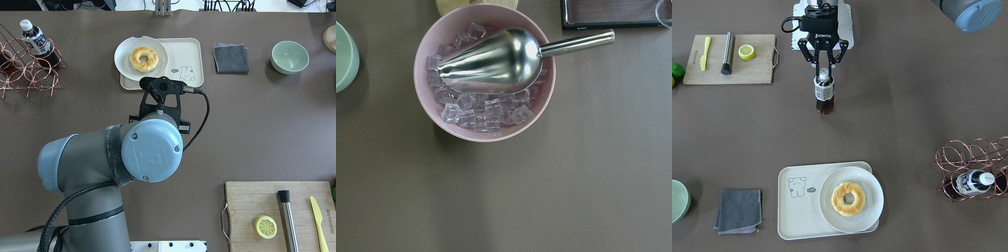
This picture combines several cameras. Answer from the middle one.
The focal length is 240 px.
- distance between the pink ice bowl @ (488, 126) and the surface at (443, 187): 139 millimeters.
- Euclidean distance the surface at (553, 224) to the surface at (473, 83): 275 millimeters.
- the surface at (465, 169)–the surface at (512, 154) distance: 87 millimeters.
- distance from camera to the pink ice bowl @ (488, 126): 385 millimeters.
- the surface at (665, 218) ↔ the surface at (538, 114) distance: 304 millimeters.
